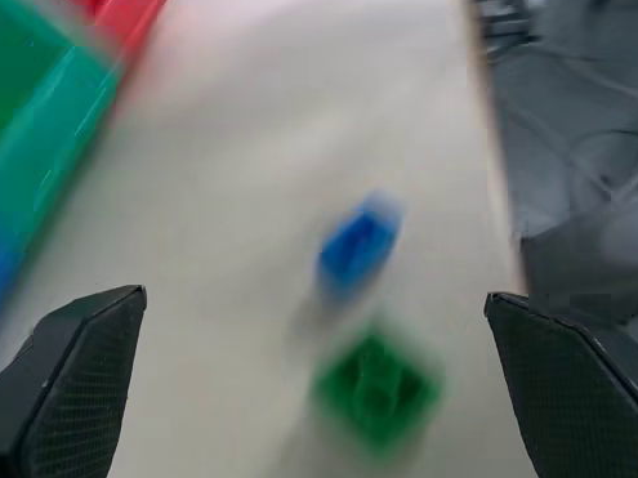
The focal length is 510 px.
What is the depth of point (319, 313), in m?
0.20
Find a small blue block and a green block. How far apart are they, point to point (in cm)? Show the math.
Small blue block: pixel (356, 250), depth ≈ 20.2 cm
Green block: pixel (382, 394), depth ≈ 16.4 cm
Gap across the image ≈ 4.8 cm
Depth gap = 20.2 - 16.4 = 3.8 cm
Straight-line distance = √(gap across the image² + depth gap²) = √(4.8² + 3.8²) = 6.1 cm
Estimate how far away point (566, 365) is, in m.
0.08
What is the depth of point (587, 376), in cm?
7.1
